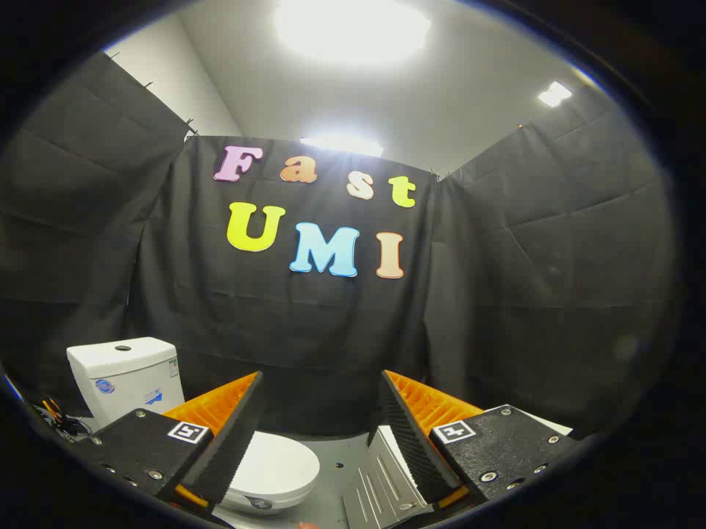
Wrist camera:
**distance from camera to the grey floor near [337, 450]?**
Approx. 896 millimetres

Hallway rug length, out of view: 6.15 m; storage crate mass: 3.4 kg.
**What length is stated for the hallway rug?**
6.15 m

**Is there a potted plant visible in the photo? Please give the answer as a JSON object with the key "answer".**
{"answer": "no"}

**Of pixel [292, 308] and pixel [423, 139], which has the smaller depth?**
Pixel [292, 308]

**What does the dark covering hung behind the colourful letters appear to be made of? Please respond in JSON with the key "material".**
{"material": "fabric"}

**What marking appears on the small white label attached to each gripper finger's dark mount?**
Each label bears a black-and-white square marker resembling a fiducial tag.

